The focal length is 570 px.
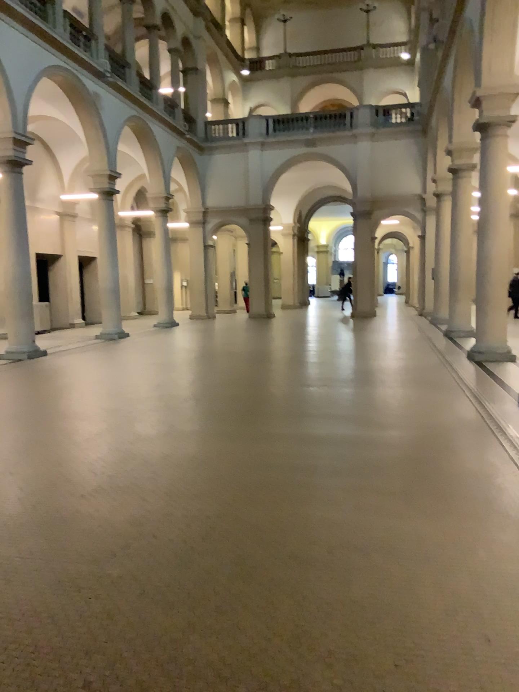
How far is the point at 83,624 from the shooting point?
256 centimetres

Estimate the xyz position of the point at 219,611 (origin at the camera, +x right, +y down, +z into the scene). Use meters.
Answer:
(-0.18, 1.26, 2.64)

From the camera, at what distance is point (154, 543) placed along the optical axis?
333 cm

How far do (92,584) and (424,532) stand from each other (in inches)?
74.7

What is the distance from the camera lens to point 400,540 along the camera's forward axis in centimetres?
331

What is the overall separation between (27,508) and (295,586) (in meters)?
2.03

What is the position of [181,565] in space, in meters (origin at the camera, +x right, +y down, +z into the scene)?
(-0.41, 1.21, 3.07)

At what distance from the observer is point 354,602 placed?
2697mm

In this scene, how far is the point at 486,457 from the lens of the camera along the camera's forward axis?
470 cm

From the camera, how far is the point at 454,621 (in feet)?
8.31

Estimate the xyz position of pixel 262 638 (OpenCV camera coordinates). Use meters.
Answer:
(0.02, 1.28, 2.45)

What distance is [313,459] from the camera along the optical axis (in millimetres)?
4777

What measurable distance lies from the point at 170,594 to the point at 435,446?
116 inches

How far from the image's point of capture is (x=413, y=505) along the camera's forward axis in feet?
12.5

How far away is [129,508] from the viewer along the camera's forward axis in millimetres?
3846
